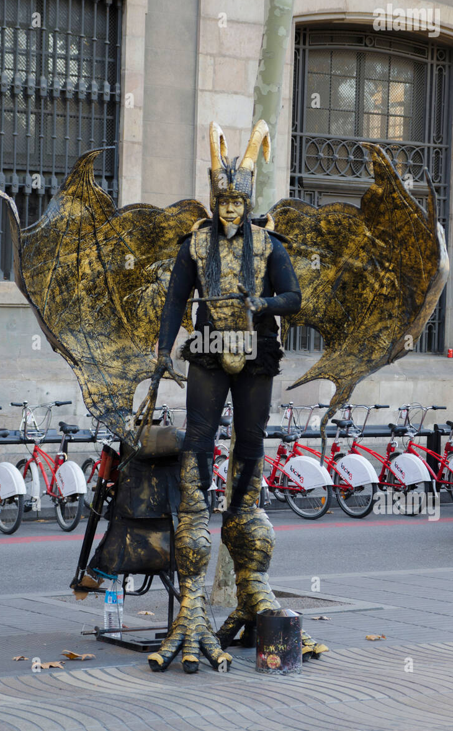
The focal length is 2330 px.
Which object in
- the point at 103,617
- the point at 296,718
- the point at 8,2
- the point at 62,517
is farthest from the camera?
the point at 8,2

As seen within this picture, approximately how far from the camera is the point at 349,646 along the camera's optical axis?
14.1 meters

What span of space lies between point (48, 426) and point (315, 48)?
10.9m

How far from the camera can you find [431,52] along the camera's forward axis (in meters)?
40.6

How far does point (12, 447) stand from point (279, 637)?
20.8 metres

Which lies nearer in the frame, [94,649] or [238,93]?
[94,649]

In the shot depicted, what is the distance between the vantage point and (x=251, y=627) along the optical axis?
45.2 feet

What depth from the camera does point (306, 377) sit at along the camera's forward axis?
1530 cm

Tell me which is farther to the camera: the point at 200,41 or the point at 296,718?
the point at 200,41

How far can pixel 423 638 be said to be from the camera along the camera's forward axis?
14591mm

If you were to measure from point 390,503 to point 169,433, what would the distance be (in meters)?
16.1

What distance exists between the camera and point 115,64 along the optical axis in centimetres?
3507

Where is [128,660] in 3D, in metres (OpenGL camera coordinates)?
(-0.56, -1.68, -13.28)

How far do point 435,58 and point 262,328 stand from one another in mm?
27885

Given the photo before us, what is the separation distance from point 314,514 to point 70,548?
5.63 metres

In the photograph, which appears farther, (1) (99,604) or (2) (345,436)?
(2) (345,436)

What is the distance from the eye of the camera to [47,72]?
3420 centimetres

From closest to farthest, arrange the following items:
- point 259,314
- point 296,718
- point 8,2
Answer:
1. point 296,718
2. point 259,314
3. point 8,2

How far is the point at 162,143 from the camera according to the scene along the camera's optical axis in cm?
3529

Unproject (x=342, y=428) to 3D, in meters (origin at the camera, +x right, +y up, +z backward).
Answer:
(1.49, -0.81, -29.94)

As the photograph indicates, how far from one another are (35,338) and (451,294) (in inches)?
404

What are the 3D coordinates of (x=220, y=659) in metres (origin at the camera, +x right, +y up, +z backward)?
(-0.03, -1.59, -12.60)

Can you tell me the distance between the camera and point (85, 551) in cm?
1440
